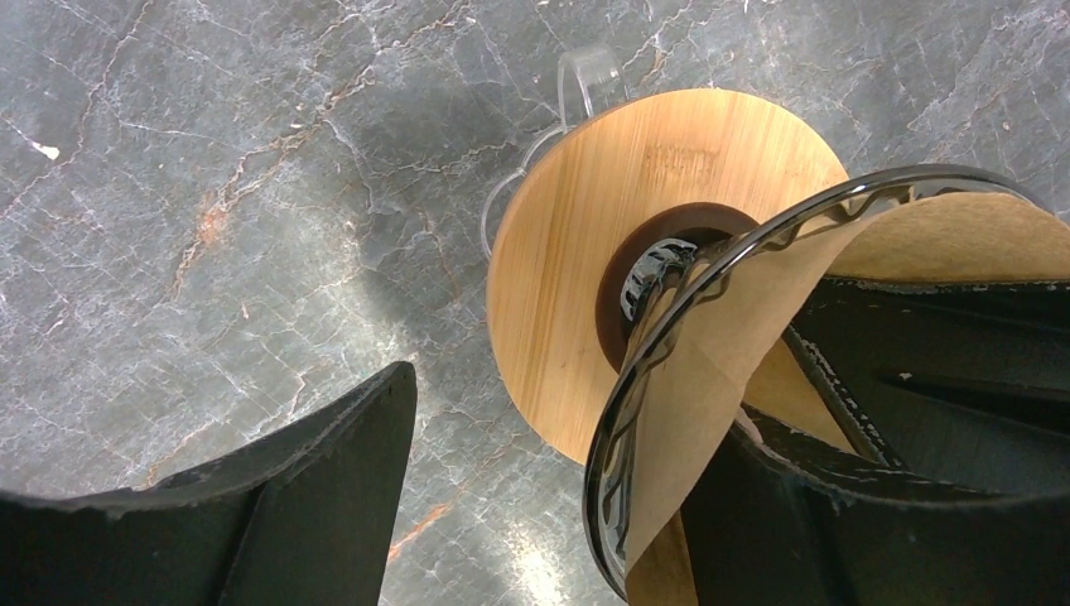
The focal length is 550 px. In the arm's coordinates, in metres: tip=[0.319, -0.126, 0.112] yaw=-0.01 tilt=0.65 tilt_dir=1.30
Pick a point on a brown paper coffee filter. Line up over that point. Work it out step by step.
Brown paper coffee filter: at (707, 366)
Where the gripper would land: (532, 365)
Offset right in the image ≈ 0.018 m
Offset up in the image ≈ 0.023 m
Image right, in the arm's axes = (cos(yaw), sin(yaw)) = (cos(-0.01), sin(-0.01)) = (1.000, -0.010)
Image up, in the arm's axes = (-sin(yaw), cos(yaw)) = (0.010, 1.000)
Move = offset right · image right + offset up · image up = 0.018 · (1.000, -0.010) + 0.023 · (0.010, 1.000) = (0.018, 0.023) m
Goal = tip + move = (0.319, -0.126) + (0.018, 0.023) = (0.337, -0.103) m
Distance to move = √(0.018² + 0.023²) = 0.029 m
Already lined up (within 0.02 m)? 0.029 ≥ 0.02, so no
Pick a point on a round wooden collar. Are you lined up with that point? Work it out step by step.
Round wooden collar: at (574, 254)
Where the gripper would land: (532, 365)
Offset right in the image ≈ 0.013 m
Offset up in the image ≈ 0.031 m
Image right, in the arm's axes = (cos(yaw), sin(yaw)) = (cos(-0.01), sin(-0.01)) = (1.000, -0.010)
Image up, in the arm's axes = (-sin(yaw), cos(yaw)) = (0.010, 1.000)
Move = offset right · image right + offset up · image up = 0.013 · (1.000, -0.010) + 0.031 · (0.010, 1.000) = (0.013, 0.031) m
Goal = tip + move = (0.319, -0.126) + (0.013, 0.031) = (0.332, -0.095) m
Distance to move = √(0.013² + 0.031²) = 0.034 m
Lined up (within 0.02 m)? 0.034 ≥ 0.02, so no
